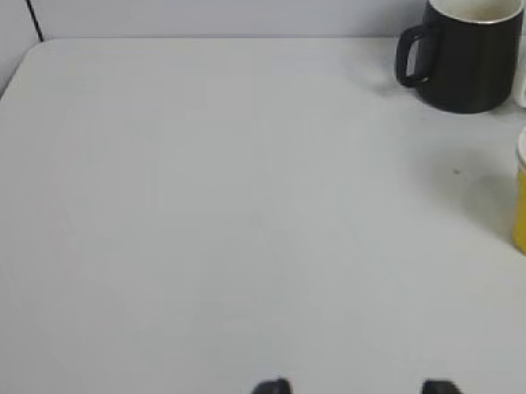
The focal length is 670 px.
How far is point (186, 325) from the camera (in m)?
0.429
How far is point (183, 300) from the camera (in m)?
0.443
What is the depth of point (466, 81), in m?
0.577
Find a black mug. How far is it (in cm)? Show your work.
Location: (469, 33)
Endpoints: (403, 35), (516, 51)
Apparent span = √((516 - 403)² + (51 - 35)²) = 114 px
True span ≈ 9.8 cm
Depth = focal length × true span / apparent span = 670 × 9.8 / 114 = 57.6 cm
